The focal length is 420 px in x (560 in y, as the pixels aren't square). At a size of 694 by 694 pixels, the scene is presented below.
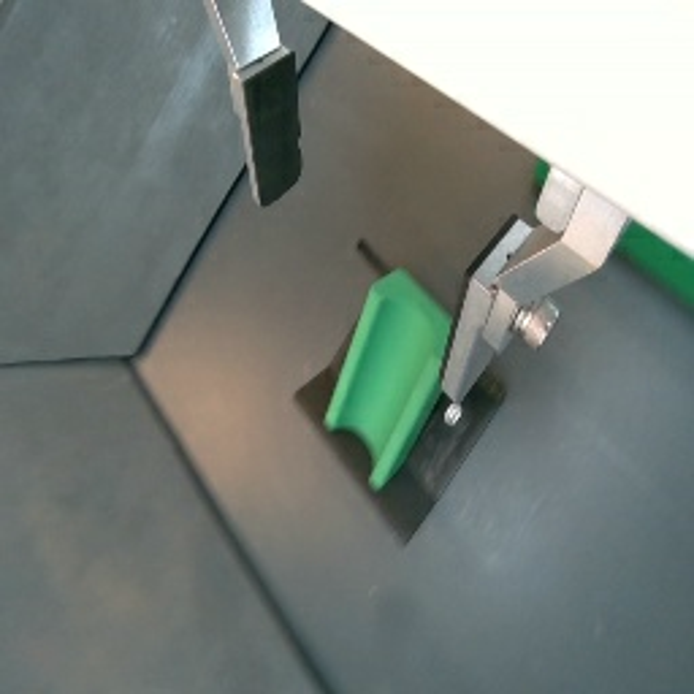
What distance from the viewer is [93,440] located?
0.398 m

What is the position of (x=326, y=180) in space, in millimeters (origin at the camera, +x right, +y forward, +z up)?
(-11, 388, 115)

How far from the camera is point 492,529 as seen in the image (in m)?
0.310

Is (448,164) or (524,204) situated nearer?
(524,204)

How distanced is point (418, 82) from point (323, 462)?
0.260 m

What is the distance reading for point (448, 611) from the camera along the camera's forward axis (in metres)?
0.315

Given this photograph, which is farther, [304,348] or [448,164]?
[304,348]

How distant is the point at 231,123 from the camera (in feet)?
1.314

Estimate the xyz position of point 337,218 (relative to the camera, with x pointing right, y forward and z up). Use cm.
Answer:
(-0.2, 38.1, 8.7)

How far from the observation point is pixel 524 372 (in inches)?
12.35

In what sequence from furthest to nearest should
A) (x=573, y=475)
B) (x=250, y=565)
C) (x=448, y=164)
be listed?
(x=250, y=565) > (x=448, y=164) > (x=573, y=475)

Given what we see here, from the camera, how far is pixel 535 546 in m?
0.299

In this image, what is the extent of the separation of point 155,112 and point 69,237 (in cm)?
12.2

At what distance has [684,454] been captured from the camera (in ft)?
0.900

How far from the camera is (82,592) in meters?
0.334

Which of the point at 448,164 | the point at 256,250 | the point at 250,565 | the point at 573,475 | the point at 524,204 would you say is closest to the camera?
the point at 573,475

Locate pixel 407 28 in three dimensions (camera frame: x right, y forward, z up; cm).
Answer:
(1.4, 8.5, 4.8)

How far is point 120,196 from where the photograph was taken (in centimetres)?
39.8

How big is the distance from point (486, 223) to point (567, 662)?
24.3cm

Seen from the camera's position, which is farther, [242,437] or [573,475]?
[242,437]

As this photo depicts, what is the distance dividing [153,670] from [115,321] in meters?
0.247

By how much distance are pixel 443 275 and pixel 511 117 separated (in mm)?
268
